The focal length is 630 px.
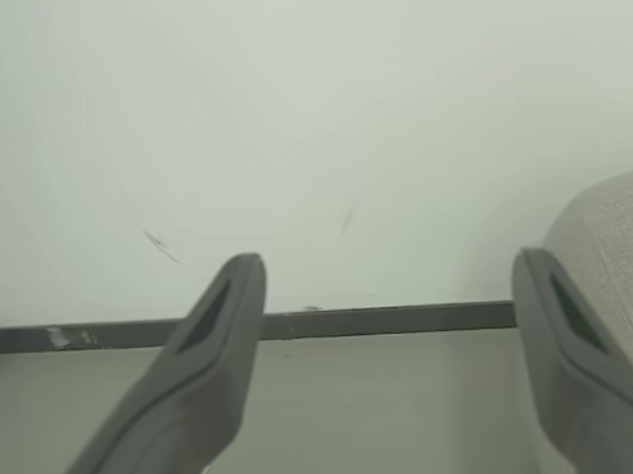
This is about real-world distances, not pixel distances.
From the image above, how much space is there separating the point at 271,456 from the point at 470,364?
27.6cm

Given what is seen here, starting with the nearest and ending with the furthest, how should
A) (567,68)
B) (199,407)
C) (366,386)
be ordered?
1. (199,407)
2. (567,68)
3. (366,386)

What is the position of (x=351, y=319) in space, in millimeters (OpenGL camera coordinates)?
(49, -113, -865)

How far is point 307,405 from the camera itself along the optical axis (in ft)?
2.575

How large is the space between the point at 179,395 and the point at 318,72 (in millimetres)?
649

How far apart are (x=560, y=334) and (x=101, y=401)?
0.852 meters

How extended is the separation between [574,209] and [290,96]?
0.354 meters

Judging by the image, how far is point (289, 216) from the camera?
2.615 ft

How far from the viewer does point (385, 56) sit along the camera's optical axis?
2.225ft

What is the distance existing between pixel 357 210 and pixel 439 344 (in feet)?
0.722

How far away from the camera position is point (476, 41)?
655 millimetres

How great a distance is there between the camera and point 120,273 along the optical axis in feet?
2.877

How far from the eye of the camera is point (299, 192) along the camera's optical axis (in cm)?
77.8

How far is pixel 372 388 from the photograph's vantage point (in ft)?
2.597

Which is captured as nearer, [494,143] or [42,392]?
[494,143]

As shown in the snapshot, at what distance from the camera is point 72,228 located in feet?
2.787

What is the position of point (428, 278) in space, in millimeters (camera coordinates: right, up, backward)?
(147, -54, -817)

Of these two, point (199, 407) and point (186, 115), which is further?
point (186, 115)

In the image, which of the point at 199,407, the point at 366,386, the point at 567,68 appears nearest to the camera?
the point at 199,407

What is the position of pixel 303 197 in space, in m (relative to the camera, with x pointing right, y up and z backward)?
(-0.015, 0.048, -0.781)

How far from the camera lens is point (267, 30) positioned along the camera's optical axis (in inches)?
26.85

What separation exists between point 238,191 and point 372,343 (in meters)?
0.277

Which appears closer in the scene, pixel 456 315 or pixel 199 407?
pixel 199 407
